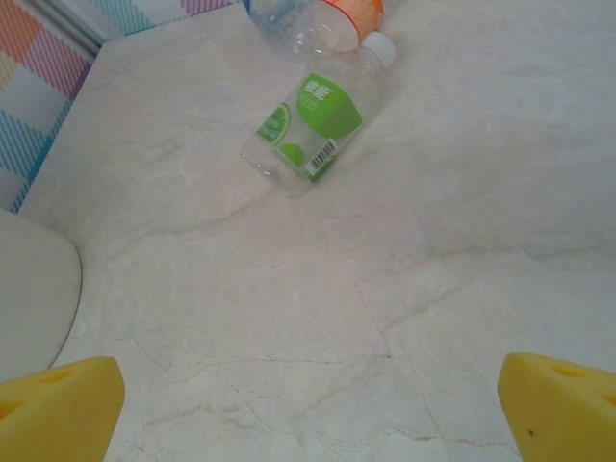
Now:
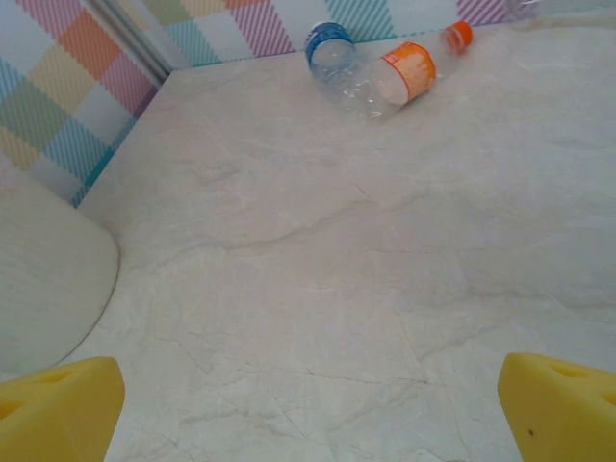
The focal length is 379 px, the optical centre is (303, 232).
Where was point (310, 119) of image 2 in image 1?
[251, 79]
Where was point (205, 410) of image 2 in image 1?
[167, 410]
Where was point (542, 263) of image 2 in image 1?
[505, 212]
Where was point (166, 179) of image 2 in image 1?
[107, 165]
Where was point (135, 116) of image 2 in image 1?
[71, 98]
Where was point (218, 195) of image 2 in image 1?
[163, 176]
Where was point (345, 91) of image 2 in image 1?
[288, 43]
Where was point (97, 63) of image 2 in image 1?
[14, 41]
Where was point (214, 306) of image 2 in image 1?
[167, 298]
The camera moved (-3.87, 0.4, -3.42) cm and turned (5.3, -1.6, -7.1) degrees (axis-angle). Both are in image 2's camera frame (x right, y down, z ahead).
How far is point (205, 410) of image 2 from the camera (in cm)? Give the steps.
Match in image 1: (167, 410)
Lens distortion: small
Without the rotation = (167, 410) rotated by (-5.3, 1.6, 7.1) degrees = (149, 434)
Shift in x = 149 − 205 = -56 px
Pixels from centre = 149 − 303 = -154 px
Depth = (focal length × move right − pixels from centre × move ahead) / shift = (379 × (-3.87) − (-154) × (-3.42)) / (-56) = (-1466.73 − 526.68) / (-56) = -1993.41 / (-56) = 35.6 cm
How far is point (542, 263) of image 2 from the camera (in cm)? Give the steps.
Match in image 1: (505, 212)
Lens distortion: small
Without the rotation = (505, 212) rotated by (-5.3, 1.6, 7.1) degrees = (518, 273)
Shift in x = 518 − 542 = -24 px
Pixels from centre = 518 − 303 = 215 px
Depth = (focal length × move right − pixels from centre × move ahead) / shift = (379 × (-3.87) − 215 × (-3.42)) / (-24) = (-1466.73 − (-735.3)) / (-24) = -731.43 / (-24) = 30.5 cm
